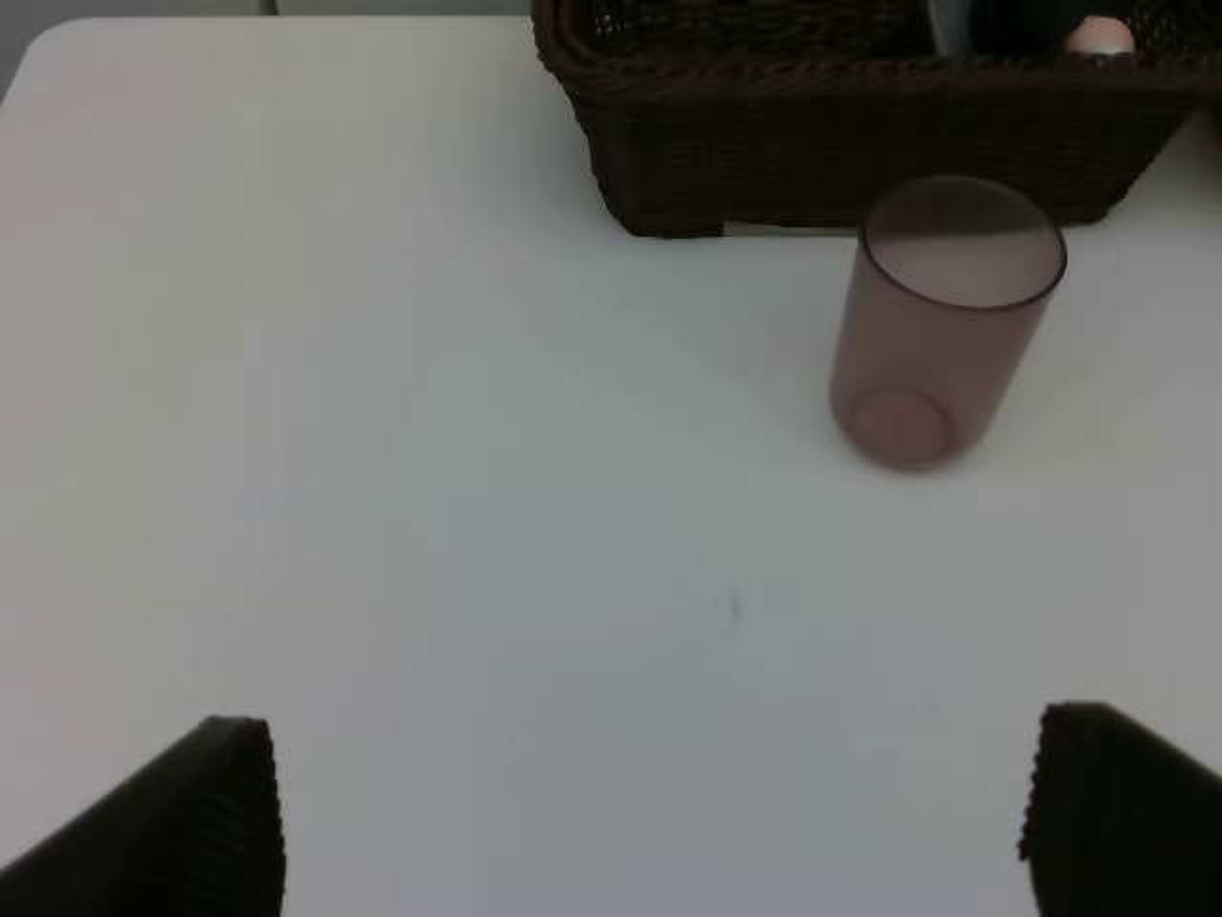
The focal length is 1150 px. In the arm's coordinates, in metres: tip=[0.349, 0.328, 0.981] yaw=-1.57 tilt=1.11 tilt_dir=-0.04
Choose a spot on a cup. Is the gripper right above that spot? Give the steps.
Cup: at (942, 321)
Where the gripper would land: below the image
Offset right in the image ≈ 0.112 m
Offset up in the image ≈ 0.218 m
Image right, in the arm's axes = (cos(yaw), sin(yaw)) = (cos(-1.57), sin(-1.57)) = (0.001, -1.000)
Image up, in the arm's axes = (-sin(yaw), cos(yaw)) = (1.000, 0.001)
Move = offset right * image right + offset up * image up = 0.112 * (0.001, -1.000) + 0.218 * (1.000, 0.001) = (0.218, -0.112) m
Goal = tip + move = (0.349, 0.328) + (0.218, -0.112) = (0.567, 0.216) m
Length of the move = sqrt(0.218^2 + (-0.112)^2) = 0.245 m
Lined up (within 0.02 m)? 0.245 >= 0.02, so no
